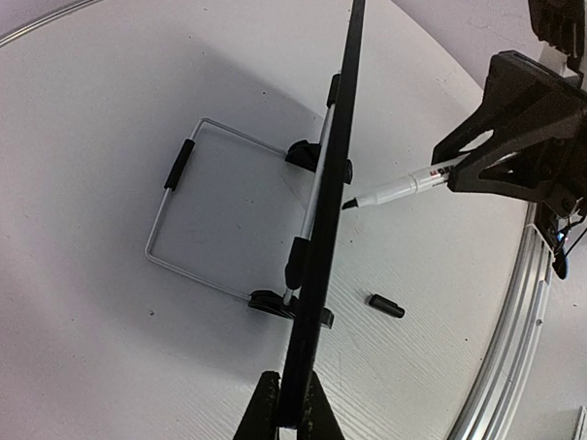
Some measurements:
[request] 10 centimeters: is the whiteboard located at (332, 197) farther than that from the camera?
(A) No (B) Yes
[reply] A
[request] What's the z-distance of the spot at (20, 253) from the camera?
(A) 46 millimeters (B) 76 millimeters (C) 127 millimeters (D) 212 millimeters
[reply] D
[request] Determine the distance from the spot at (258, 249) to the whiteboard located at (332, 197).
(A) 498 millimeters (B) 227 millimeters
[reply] B
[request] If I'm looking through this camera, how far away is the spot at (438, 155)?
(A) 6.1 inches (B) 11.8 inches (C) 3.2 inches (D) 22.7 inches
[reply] A
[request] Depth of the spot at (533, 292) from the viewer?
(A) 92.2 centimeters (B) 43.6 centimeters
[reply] B
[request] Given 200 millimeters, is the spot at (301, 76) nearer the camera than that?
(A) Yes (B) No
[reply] B
